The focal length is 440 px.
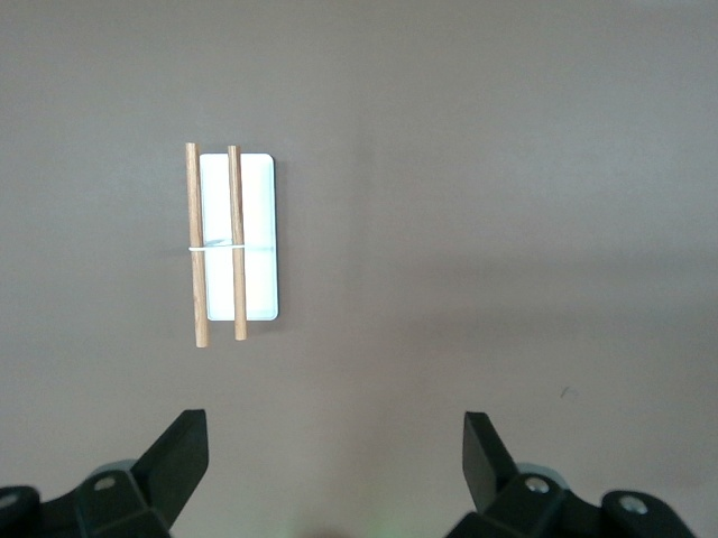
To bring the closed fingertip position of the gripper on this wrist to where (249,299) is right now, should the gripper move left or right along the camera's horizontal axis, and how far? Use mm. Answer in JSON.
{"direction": "left", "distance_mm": 156}

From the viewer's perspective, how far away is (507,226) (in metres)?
0.648

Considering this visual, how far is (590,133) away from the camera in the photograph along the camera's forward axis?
63.2 centimetres

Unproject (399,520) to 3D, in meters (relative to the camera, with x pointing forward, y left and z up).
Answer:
(0.709, -0.062, -0.406)

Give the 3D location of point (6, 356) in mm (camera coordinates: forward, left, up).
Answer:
(651, 538, -126)

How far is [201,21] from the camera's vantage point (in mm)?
595

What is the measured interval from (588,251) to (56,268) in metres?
0.795

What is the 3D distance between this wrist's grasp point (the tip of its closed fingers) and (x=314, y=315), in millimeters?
496

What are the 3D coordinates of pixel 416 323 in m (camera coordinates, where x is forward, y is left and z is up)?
(0.664, -0.083, -0.076)

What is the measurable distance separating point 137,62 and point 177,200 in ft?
0.642

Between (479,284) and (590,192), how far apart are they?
0.701 ft

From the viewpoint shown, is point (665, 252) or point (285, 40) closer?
point (285, 40)

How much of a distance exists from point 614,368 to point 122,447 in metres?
0.786

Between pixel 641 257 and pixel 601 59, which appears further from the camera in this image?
pixel 641 257

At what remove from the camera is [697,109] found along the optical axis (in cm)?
63.2

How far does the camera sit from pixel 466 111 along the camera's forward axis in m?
0.623

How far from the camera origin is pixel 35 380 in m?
0.658

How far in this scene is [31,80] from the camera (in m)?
0.599

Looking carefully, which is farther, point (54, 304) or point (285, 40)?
point (54, 304)

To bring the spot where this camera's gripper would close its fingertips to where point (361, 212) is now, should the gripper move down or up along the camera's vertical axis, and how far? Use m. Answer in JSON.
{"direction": "up", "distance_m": 0.152}

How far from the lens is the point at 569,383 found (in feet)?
2.249

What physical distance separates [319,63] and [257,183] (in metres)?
0.189

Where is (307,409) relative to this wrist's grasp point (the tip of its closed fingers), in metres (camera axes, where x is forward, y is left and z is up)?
(0.514, 0.075, -0.150)

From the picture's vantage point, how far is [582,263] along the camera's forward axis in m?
0.659

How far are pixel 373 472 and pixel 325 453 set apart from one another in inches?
3.25
